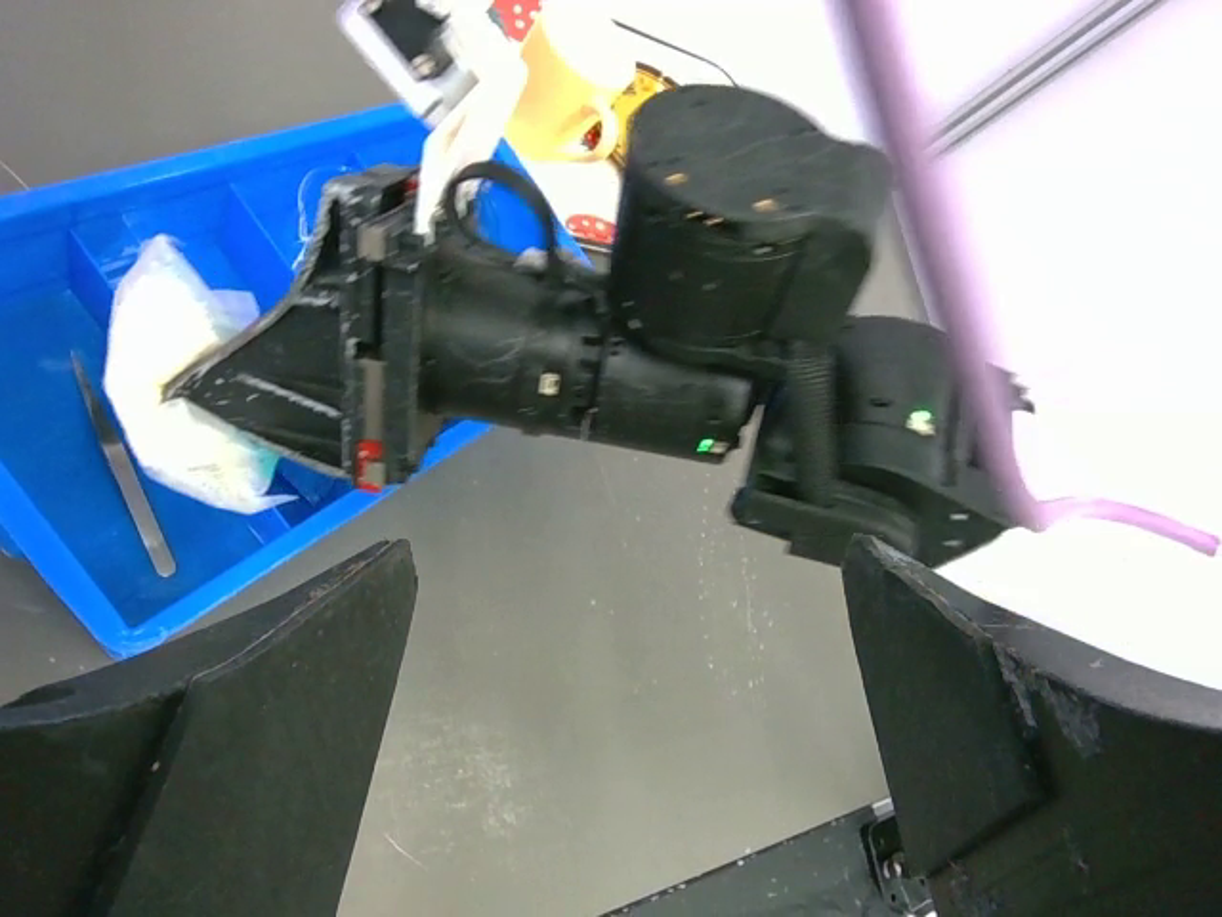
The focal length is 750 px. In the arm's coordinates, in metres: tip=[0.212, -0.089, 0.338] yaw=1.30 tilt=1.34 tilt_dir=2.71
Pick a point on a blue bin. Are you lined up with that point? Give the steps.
Blue bin: at (231, 201)
Where the gripper would land if it went straight down: (292, 704)
Offset right in the picture ≈ -0.090 m
Offset up in the picture ≈ 0.256 m
Picture right, in the arm's axes = (cos(yaw), sin(yaw)) = (cos(1.30), sin(1.30)) = (0.267, 0.964)
Picture up, in the arm's axes = (-sin(yaw), cos(yaw)) = (-0.964, 0.267)
Move = offset right × picture right + offset up × picture up = -0.090 × (0.267, 0.964) + 0.256 × (-0.964, 0.267) = (-0.271, -0.018) m
Target = tip + move = (0.212, -0.089) + (-0.271, -0.018) = (-0.059, -0.107) m
Length of the move = √((-0.271)² + (-0.018)²) = 0.272 m
Lined up (within 0.02 m)? 0.272 ≥ 0.02, so no
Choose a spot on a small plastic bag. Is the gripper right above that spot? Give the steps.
Small plastic bag: at (167, 316)
Where the gripper would land if it went straight down: (292, 704)
Offset right in the picture ≈ -0.095 m
Offset up in the picture ≈ 0.103 m
Picture right, in the arm's axes = (cos(yaw), sin(yaw)) = (cos(1.30), sin(1.30)) = (0.267, 0.964)
Picture up, in the arm's axes = (-sin(yaw), cos(yaw)) = (-0.964, 0.267)
Move = offset right × picture right + offset up × picture up = -0.095 × (0.267, 0.964) + 0.103 × (-0.964, 0.267) = (-0.125, -0.064) m
Target = tip + move = (0.212, -0.089) + (-0.125, -0.064) = (0.087, -0.153) m
Length of the move = √((-0.125)² + (-0.064)²) = 0.140 m
Lined up (within 0.02 m)? 0.140 ≥ 0.02, so no
